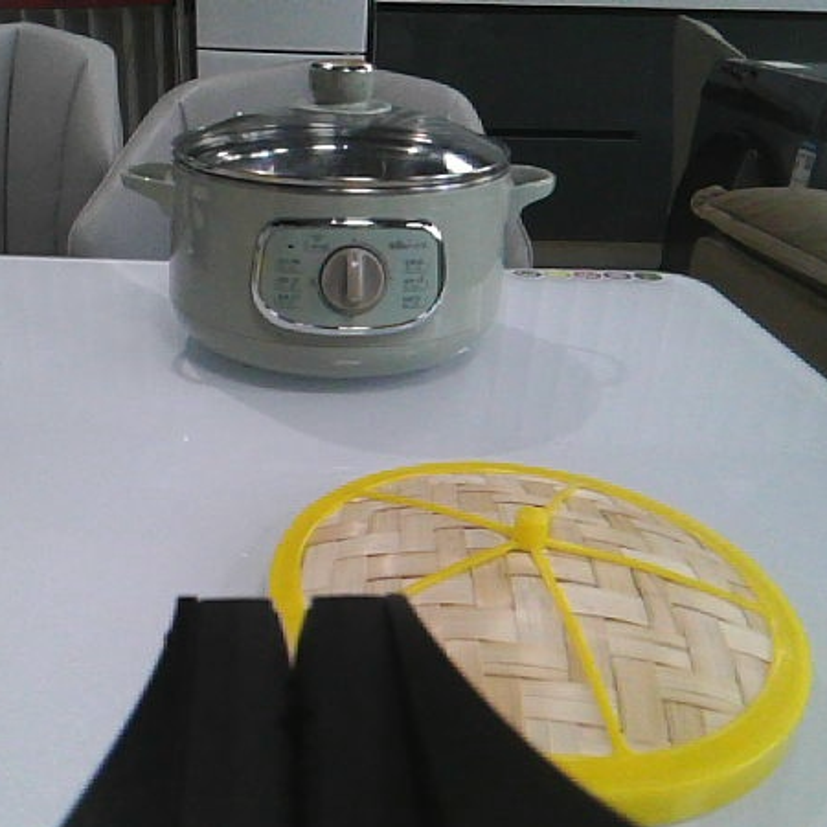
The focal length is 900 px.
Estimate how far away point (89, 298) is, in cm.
77.6
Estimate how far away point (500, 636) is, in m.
0.344
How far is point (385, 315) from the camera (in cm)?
57.0
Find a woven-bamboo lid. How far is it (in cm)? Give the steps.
Pixel: (537, 627)
Edge pixels: (331, 492), (791, 737)
Apparent span = √((791 − 331)² + (737 − 492)²) = 521 px
Real span ≈ 21.9 cm
Depth = focal length × real span ÷ apparent span = 900 × 21.9 ÷ 521 = 37.8 cm
